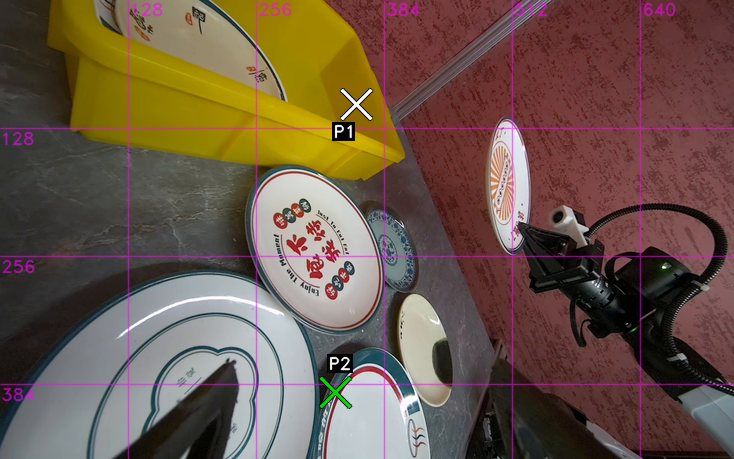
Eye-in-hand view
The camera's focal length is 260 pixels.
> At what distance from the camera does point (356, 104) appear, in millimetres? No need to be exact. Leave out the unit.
452
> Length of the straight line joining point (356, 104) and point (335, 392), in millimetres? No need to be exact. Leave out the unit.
405
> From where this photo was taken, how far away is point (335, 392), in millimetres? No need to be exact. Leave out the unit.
253
